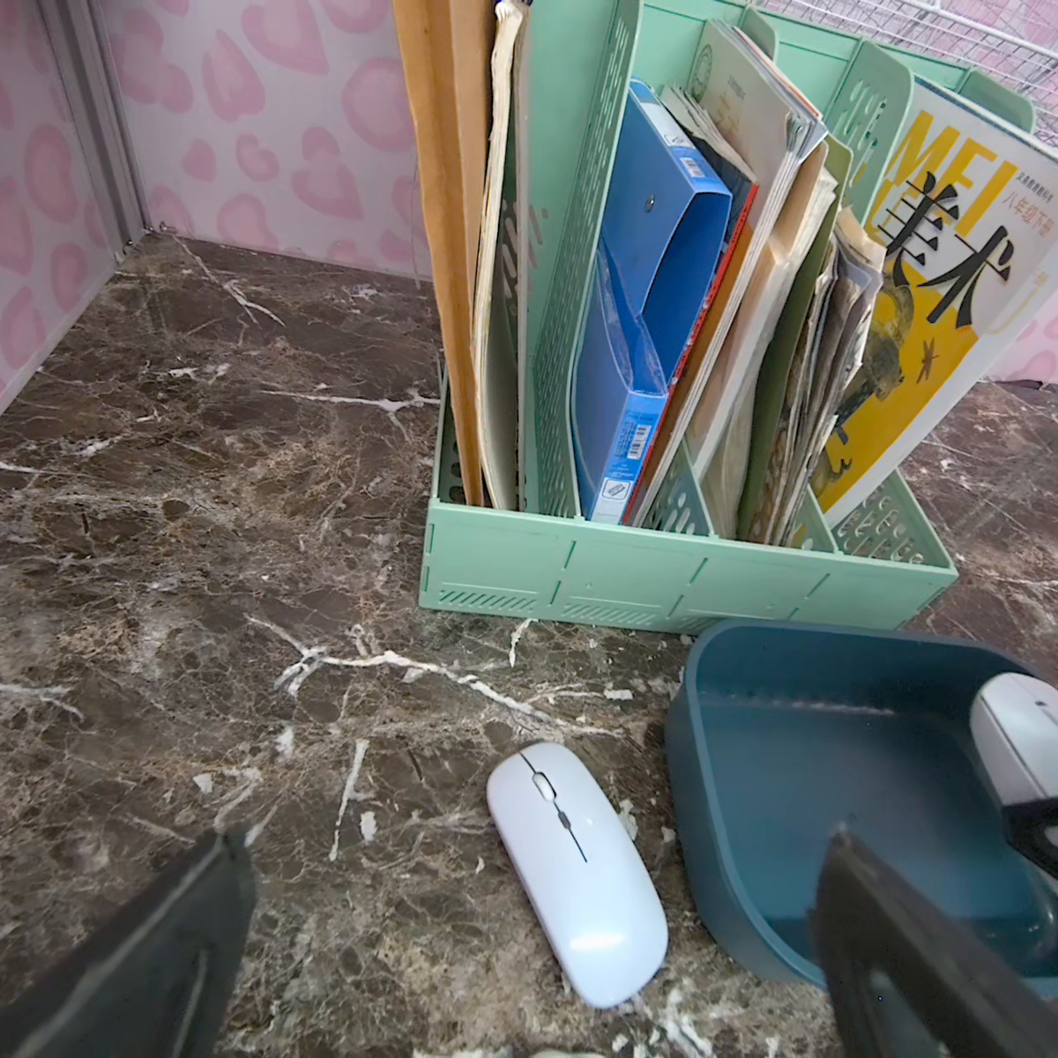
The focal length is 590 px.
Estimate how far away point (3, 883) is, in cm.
25.4
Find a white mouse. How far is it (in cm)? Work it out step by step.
Pixel: (568, 843)
Edge pixels: (528, 896), (634, 847)
Span in pixels = sqrt((634 - 528)^2 + (896 - 847)^2) = 117 px
True span ≈ 5.5 cm
Depth = focal length * true span / span in pixels = 590 * 5.5 / 117 = 27.7 cm
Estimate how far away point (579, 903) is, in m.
0.269
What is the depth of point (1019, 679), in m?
0.271
